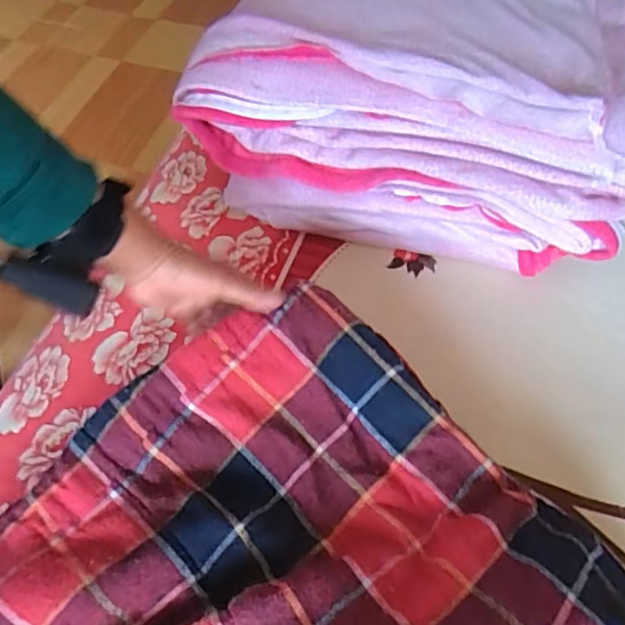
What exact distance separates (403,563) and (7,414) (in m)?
0.392

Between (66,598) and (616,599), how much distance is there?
0.381 m

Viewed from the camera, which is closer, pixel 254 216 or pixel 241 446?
pixel 241 446

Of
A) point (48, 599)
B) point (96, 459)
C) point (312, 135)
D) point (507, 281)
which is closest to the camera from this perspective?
point (48, 599)

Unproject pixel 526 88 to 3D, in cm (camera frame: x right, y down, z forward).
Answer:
(17.6, -18.4, 43.5)

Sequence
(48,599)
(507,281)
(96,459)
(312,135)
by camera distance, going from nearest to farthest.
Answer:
1. (48,599)
2. (96,459)
3. (312,135)
4. (507,281)

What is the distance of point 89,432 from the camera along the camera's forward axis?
1.552 feet

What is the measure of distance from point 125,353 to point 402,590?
0.335 meters

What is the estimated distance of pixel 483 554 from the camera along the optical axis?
39.7 cm

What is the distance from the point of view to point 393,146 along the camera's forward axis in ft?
1.696

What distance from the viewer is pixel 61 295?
0.418 m

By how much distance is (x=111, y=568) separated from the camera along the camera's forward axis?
0.412m

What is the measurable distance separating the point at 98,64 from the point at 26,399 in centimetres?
128.6

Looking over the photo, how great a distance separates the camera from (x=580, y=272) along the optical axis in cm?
60.3

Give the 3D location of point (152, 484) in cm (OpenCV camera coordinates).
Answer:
(-12.5, 13.2, 45.4)

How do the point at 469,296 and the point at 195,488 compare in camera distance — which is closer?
the point at 195,488

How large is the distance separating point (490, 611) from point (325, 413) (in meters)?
0.176

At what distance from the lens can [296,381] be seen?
0.468 metres

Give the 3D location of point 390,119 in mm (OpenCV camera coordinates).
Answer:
(73, -180, 498)

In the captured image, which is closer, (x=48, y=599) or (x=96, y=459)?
(x=48, y=599)

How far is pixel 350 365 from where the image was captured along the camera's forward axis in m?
0.462

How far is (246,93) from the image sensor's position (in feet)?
1.672

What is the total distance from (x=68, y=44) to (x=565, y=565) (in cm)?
171.7
